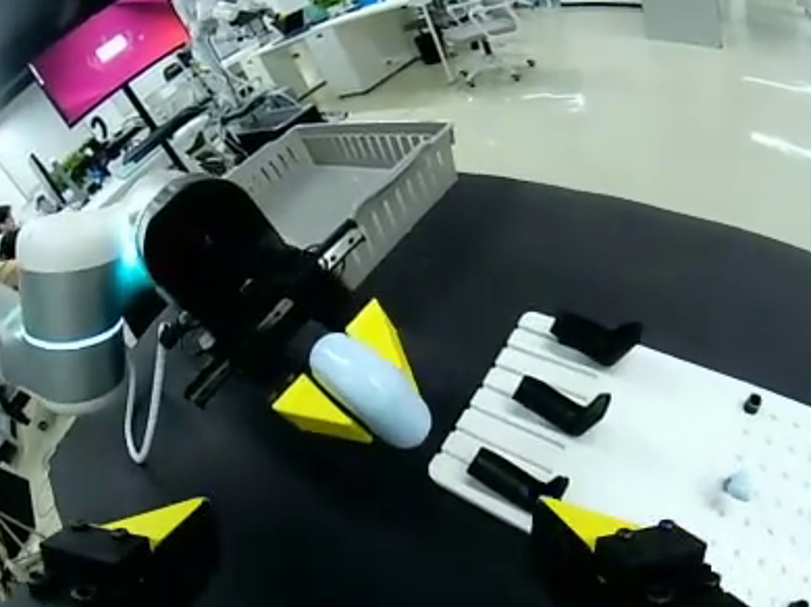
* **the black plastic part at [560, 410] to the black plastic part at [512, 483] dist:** 5.7 cm.
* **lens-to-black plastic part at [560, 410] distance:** 26.8 cm.
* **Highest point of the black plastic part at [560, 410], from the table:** 3.9 cm.
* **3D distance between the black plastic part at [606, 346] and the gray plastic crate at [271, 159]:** 59.5 cm.
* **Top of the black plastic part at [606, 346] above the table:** 4.0 cm.
